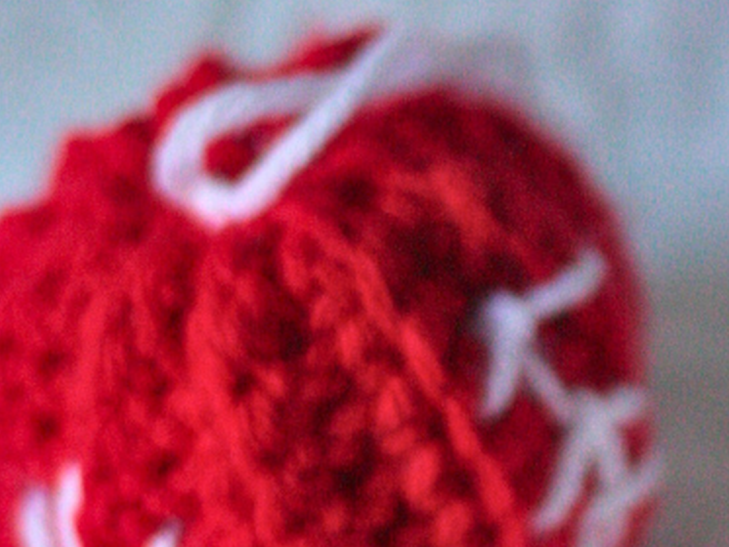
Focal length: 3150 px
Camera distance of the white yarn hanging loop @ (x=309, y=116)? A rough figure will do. Roughly 12 inches.
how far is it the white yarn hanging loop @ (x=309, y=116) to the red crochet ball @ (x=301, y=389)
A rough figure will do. I'd say 1 inch.
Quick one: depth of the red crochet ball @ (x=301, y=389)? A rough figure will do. It's about 11 inches away.
